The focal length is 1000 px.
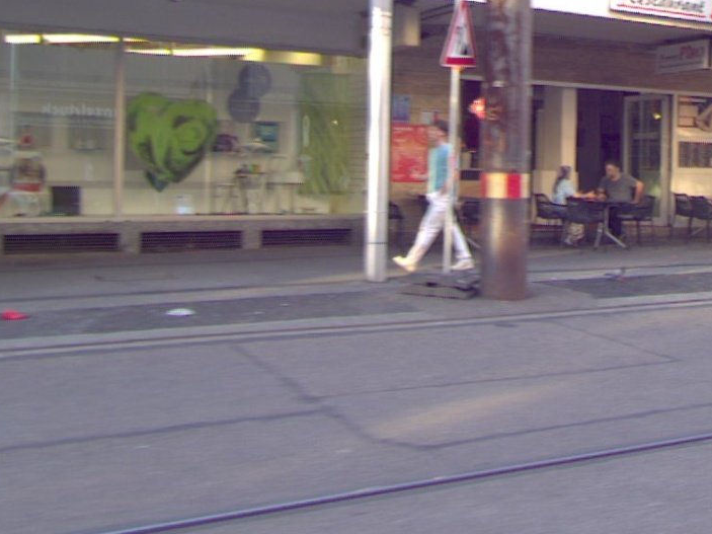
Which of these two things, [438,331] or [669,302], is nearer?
[438,331]

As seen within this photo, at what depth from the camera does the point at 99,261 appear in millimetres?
12432

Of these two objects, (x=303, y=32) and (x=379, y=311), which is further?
(x=303, y=32)

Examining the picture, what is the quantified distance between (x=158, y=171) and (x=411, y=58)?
4032 mm

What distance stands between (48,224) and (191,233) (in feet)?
6.56

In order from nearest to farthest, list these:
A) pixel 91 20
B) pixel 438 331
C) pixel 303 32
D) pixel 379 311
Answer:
1. pixel 438 331
2. pixel 379 311
3. pixel 91 20
4. pixel 303 32

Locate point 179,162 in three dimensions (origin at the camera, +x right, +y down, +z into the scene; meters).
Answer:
(-2.35, -1.39, 14.02)

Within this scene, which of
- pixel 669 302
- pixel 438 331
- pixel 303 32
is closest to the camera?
pixel 438 331

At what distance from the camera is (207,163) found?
49.2 feet

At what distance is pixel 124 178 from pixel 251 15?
2.84 m

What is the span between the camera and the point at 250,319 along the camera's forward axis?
900 centimetres

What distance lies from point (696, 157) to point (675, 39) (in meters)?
2.70

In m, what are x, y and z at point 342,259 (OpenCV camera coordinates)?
(-0.14, -0.10, 12.86)

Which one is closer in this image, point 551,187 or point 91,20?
point 91,20

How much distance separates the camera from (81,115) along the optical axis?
1426 cm

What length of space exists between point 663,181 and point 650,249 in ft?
10.8

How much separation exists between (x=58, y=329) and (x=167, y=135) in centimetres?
582

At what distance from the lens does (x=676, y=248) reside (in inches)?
582

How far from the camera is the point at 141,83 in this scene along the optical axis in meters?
14.5

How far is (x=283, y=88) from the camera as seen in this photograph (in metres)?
15.4

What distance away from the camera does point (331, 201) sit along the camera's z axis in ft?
53.2

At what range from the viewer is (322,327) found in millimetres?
8586

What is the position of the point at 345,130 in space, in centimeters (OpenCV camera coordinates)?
(-14, -206, 1564)
